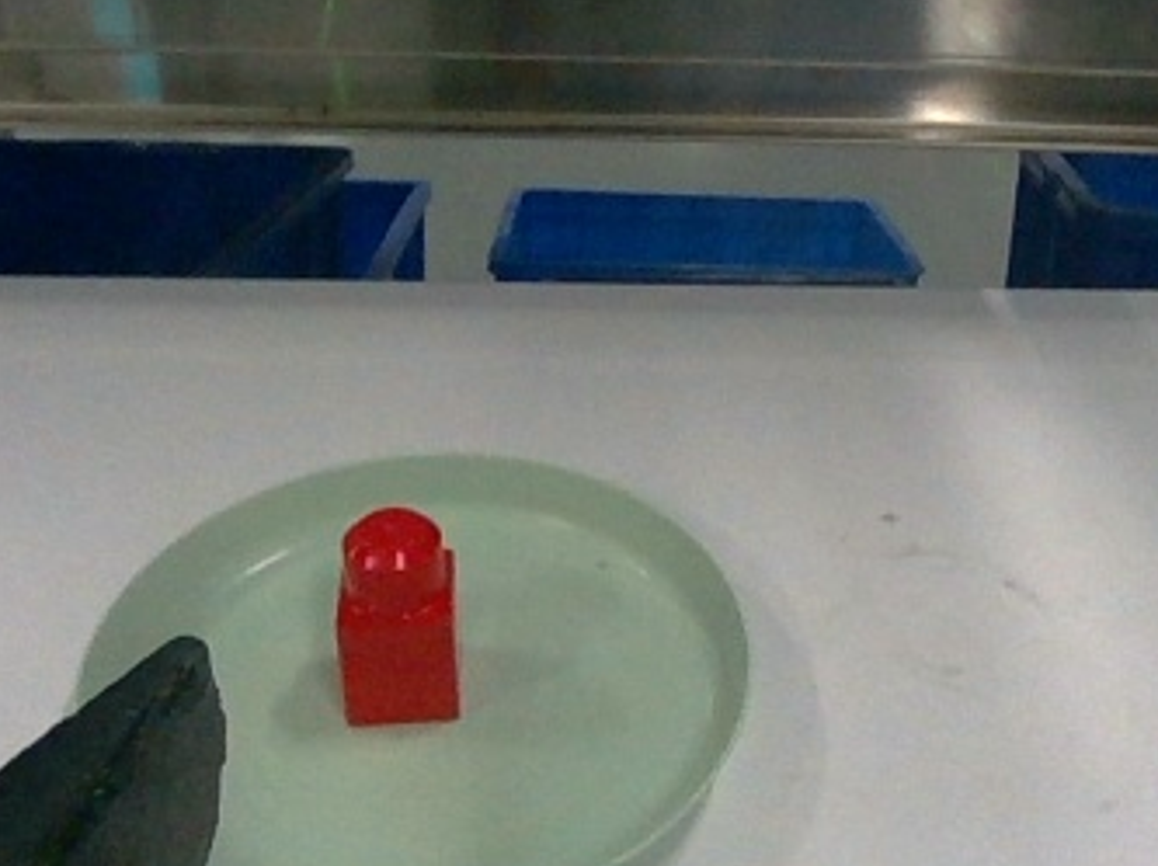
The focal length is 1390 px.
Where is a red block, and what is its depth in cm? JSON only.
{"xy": [398, 572], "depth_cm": 36.0}
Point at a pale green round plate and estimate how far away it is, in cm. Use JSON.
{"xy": [599, 624], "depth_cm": 41.7}
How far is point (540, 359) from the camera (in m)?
0.561
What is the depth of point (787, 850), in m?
0.348
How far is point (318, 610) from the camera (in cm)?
41.8
